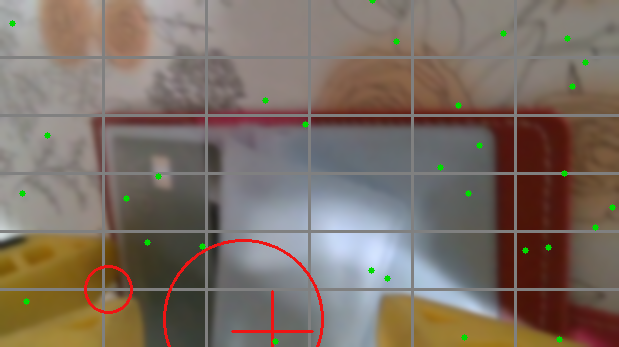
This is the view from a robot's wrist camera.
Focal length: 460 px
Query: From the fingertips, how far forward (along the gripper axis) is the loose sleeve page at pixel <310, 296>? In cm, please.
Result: Roughly 2.8 cm.
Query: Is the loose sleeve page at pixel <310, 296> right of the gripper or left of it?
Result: Right!
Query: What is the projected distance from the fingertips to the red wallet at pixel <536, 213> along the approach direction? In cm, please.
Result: Still 1.0 cm.
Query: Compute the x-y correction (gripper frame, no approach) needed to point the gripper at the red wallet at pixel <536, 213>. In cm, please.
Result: 5.8 cm to the right and 1.8 cm up.
